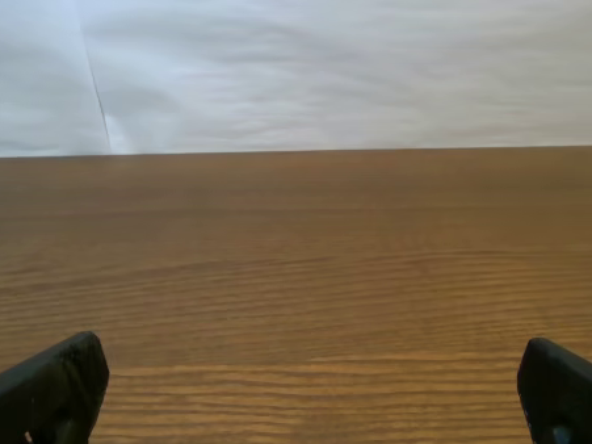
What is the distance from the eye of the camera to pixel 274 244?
1.427 feet

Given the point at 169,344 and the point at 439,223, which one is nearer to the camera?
the point at 169,344

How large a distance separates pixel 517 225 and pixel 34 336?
0.469 meters

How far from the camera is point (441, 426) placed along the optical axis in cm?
26.4

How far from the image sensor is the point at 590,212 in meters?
0.484

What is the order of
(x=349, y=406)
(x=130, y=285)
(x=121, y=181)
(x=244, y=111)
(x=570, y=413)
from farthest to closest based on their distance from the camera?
(x=244, y=111) → (x=121, y=181) → (x=130, y=285) → (x=349, y=406) → (x=570, y=413)

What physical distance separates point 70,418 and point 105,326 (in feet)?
0.911

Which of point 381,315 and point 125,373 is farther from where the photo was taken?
point 381,315

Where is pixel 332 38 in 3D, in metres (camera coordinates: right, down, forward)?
(0.048, -0.239, 0.561)

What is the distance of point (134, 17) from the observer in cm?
53.7

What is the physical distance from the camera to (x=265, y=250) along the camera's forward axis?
1.406ft

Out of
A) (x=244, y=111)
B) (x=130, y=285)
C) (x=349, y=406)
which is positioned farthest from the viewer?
(x=244, y=111)

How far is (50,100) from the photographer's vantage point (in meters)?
0.588

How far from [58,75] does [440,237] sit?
20.51 inches

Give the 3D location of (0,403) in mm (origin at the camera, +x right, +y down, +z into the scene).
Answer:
(-48, 29, 70)

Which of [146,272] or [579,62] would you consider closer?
[146,272]

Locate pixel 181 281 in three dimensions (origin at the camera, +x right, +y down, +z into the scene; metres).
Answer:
(-0.102, 0.054, 0.388)

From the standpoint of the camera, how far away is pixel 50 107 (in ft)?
1.943

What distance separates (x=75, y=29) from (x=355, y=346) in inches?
20.05

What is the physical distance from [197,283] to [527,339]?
0.903 feet

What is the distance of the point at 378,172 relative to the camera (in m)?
0.576

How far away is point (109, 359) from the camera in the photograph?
12.34 inches

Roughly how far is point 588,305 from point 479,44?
1.248ft
